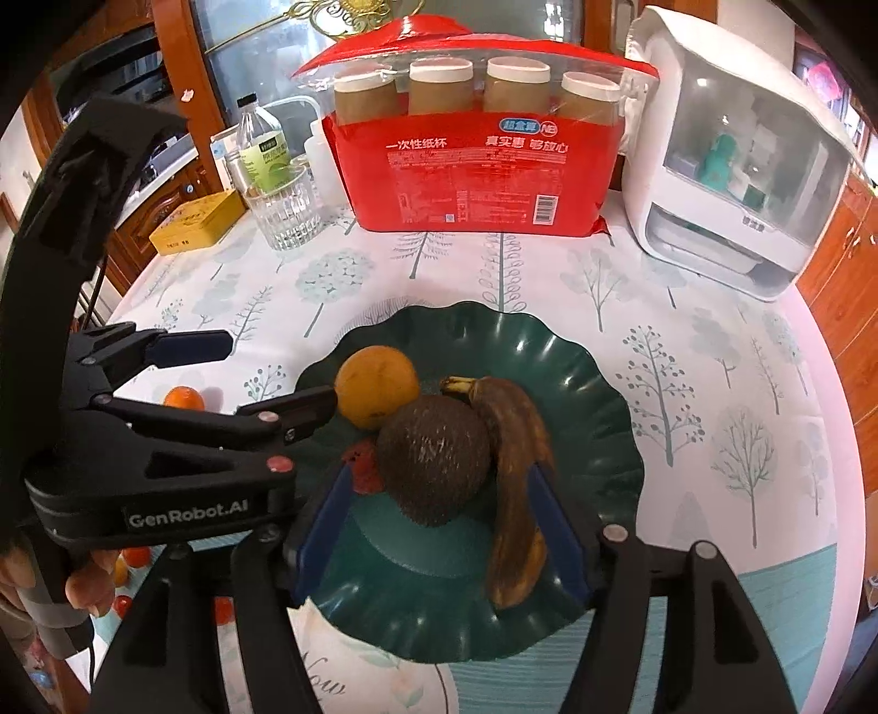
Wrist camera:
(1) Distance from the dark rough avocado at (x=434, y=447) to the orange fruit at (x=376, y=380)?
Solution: 56mm
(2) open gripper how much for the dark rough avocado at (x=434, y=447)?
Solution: 63mm
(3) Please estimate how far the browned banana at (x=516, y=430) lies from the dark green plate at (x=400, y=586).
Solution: 116mm
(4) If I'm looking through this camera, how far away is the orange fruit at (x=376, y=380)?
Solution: 194mm
